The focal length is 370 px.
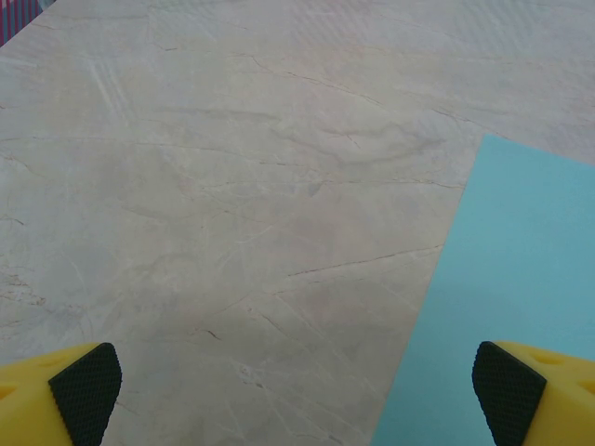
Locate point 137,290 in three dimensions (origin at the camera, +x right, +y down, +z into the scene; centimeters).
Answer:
(-6.8, 2.9, 15.9)

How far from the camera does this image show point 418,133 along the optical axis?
21.9 cm

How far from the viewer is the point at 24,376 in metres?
0.071

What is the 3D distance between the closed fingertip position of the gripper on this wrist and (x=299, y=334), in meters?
0.054

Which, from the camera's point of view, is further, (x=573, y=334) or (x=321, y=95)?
(x=321, y=95)

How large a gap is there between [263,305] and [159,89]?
6.95 inches

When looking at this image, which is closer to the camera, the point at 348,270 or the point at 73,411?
the point at 73,411

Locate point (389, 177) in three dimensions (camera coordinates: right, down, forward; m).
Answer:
(0.052, -0.025, 0.197)

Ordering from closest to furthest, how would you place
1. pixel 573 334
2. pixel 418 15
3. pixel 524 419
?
pixel 524 419 → pixel 573 334 → pixel 418 15

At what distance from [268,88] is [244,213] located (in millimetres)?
108

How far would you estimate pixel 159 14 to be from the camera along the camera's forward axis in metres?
0.316

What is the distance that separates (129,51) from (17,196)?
14.9 centimetres

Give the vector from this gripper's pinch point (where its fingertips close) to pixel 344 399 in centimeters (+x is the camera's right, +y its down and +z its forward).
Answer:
(1.8, 2.8, 3.9)

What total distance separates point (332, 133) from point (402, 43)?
4.86 inches

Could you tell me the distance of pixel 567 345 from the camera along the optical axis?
5.60 inches

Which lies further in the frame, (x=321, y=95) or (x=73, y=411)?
(x=321, y=95)

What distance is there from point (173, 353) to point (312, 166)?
0.385 feet

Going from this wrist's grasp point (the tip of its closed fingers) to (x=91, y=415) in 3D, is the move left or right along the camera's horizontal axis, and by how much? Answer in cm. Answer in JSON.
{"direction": "left", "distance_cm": 4.6}

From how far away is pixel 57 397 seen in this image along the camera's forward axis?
2.76 inches

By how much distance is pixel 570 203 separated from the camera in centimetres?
18.5

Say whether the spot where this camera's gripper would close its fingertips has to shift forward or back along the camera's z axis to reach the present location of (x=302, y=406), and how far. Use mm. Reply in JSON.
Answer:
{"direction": "forward", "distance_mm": 38}

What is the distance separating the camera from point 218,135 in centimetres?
21.9

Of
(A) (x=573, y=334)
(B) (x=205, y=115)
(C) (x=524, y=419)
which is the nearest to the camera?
(C) (x=524, y=419)

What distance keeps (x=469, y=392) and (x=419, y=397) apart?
19mm

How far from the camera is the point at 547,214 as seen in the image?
18.1cm

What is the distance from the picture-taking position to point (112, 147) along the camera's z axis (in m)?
0.214

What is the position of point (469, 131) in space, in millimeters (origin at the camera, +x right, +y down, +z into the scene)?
(107, -56, 219)
